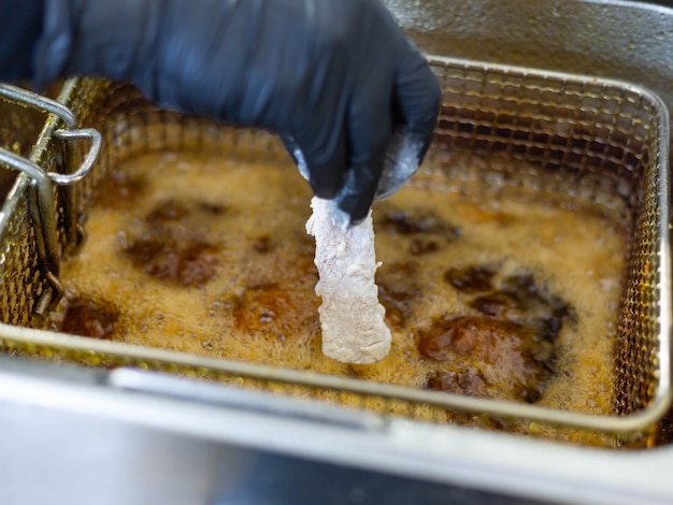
Q: Give me the range from the camera to the frying chicken piece seen at 347,289. Round it.
A: 58 cm or so.
